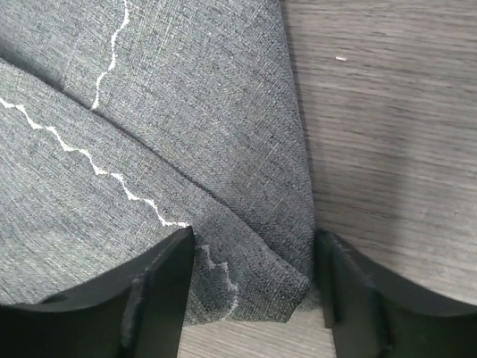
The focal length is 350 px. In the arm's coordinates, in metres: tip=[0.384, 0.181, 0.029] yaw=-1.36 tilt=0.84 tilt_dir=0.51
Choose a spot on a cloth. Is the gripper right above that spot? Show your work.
Cloth: at (137, 110)
Where the gripper would land: (255, 239)
Gap right in the picture ~ -0.059 m
Gap up in the picture ~ 0.057 m
Picture right, in the arm's axes = (cos(yaw), sin(yaw)) = (cos(-1.36), sin(-1.36)) = (0.209, -0.978)
Picture up, in the arm's axes = (-sin(yaw), cos(yaw)) = (0.978, 0.209)
Move = gap right * picture right + gap up * picture up = -0.059 * (0.209, -0.978) + 0.057 * (0.978, 0.209) = (0.043, 0.070) m
Target = tip + move = (0.384, 0.181) + (0.043, 0.070) = (0.427, 0.251) m
Length of the move = sqrt(0.043**2 + 0.070**2) = 0.082 m
Lined up (within 0.02 m)? 0.082 >= 0.02, so no
